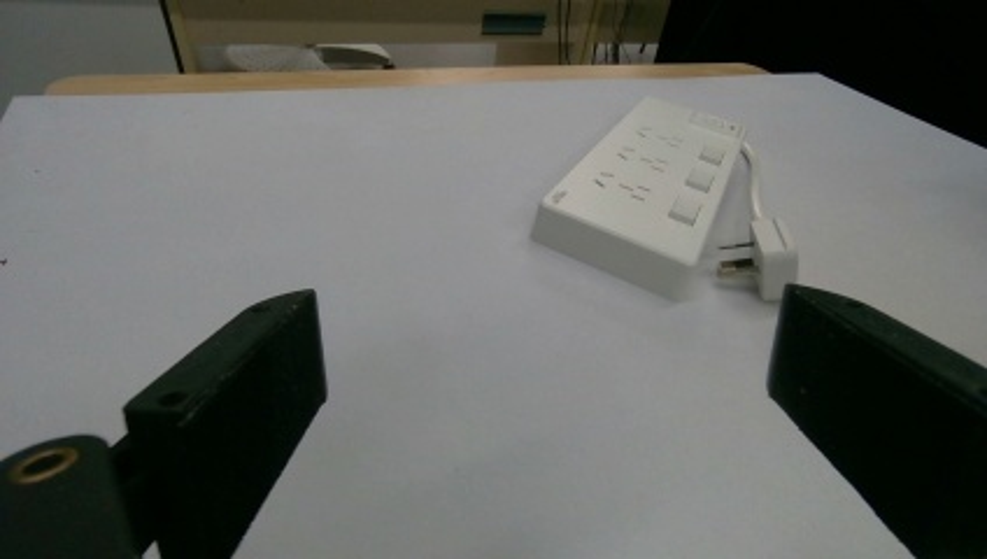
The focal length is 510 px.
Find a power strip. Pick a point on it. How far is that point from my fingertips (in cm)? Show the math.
Where the fingertips would meet: at (536, 313), depth ~ 11.4 cm
Power strip: at (629, 210), depth ~ 27.7 cm
Ahead = object depth - fingertip depth = 27.7 - 11.4 = 16.3 cm
Right of the fingertips ~ 6.5 cm
Down from the fingertips ~ -4.5 cm
Straight-line distance = sqrt(ahead**2 + right**2 + down**2) = sqrt(16.3**2 + 6.5**2 + (-4.5)**2) = 18.1 cm
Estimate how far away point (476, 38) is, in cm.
152.0
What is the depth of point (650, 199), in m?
0.288
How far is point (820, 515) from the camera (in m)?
0.179
